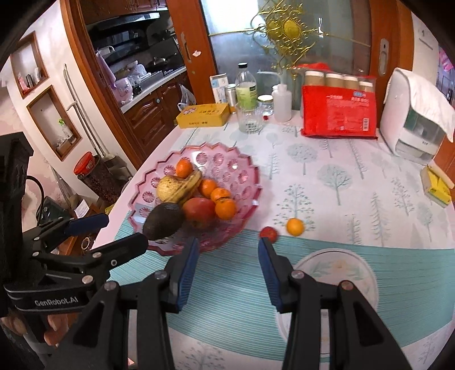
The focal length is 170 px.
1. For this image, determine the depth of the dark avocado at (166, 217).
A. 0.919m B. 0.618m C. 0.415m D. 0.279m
D.
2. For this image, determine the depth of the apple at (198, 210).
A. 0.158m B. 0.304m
B.
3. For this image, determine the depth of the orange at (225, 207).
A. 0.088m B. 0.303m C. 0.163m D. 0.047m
B.
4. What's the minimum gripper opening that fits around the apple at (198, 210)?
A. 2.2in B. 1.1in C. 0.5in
A.
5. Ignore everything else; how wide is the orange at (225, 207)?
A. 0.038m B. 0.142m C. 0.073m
A.
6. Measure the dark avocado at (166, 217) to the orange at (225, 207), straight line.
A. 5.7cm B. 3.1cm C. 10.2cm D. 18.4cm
C.
